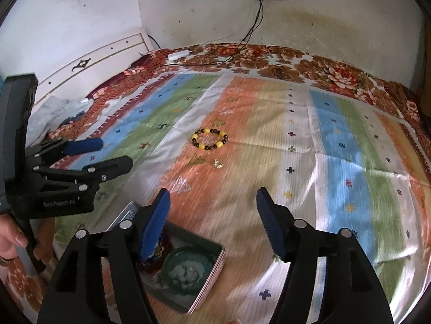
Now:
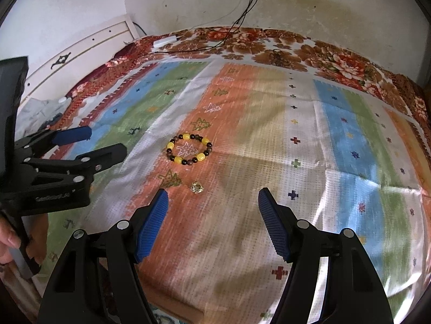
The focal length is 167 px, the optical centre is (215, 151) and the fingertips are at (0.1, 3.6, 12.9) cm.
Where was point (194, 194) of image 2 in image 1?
[215, 169]
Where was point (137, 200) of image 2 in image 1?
[169, 174]
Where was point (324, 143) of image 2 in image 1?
[315, 136]
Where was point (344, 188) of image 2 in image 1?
[331, 167]
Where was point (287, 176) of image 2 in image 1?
[285, 157]
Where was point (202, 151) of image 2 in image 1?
[220, 140]
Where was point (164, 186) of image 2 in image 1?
[191, 164]
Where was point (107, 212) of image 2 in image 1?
[142, 183]
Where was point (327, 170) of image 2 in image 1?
[316, 153]
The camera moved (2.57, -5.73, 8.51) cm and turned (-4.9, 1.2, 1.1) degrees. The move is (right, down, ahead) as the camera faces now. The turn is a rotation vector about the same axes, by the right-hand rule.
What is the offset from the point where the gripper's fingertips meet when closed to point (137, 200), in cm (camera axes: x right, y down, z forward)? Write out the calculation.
In image 1: (169, 174)
Lens distortion: too large to triangulate
Depth by eye ≈ 23.1 cm
Right of the camera ≈ -12.1 cm
Down from the camera ≈ 7.7 cm
From the fingertips = (right, down, depth) - fingertips = (-12.1, 7.7, 23.1) - (0.1, 3.6, 12.9) = (-12.2, 4.1, 10.2) cm
Between the fingers? no
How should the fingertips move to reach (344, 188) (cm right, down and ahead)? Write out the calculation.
In image 1: (331, 167)
Lens distortion: too large to triangulate
Depth by eye ≈ 21.0 cm
Right of the camera ≈ 21.2 cm
Down from the camera ≈ 6.1 cm
From the fingertips = (right, down, depth) - fingertips = (21.2, 6.1, 21.0) - (0.1, 3.6, 12.9) = (21.1, 2.5, 8.1) cm
Between the fingers? no
